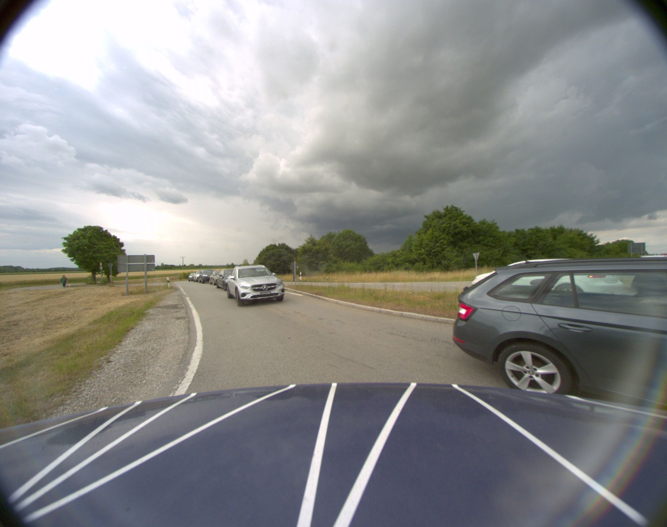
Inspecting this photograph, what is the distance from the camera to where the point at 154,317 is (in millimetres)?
8770

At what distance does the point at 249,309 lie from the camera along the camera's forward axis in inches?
365

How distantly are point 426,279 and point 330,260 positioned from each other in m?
16.6

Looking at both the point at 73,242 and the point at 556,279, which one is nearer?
the point at 556,279

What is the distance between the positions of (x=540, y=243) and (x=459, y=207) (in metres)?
11.5

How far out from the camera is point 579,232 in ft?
131

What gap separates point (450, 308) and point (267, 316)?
5752mm

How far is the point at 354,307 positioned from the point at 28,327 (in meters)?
10.9

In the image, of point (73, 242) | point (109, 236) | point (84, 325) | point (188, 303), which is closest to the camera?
point (84, 325)

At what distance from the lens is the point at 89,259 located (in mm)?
31596

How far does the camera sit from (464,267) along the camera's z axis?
30179 millimetres

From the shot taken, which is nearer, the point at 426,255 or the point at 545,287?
the point at 545,287

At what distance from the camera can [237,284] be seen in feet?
31.1

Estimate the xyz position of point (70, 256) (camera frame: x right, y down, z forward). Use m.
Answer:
(-35.93, -1.36, 31.90)

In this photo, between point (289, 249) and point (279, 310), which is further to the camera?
point (289, 249)

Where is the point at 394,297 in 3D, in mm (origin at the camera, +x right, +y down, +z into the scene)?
(2470, 1267, 9632)

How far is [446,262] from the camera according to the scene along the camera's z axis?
29851mm

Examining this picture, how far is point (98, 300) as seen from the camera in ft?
49.7

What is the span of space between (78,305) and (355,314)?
1645 centimetres

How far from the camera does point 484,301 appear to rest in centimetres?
286

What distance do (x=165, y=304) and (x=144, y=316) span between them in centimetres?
333

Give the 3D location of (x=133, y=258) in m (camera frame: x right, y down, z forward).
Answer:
(-14.84, -0.59, 17.26)

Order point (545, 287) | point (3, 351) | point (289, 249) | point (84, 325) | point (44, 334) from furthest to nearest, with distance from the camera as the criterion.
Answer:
point (289, 249), point (84, 325), point (44, 334), point (3, 351), point (545, 287)
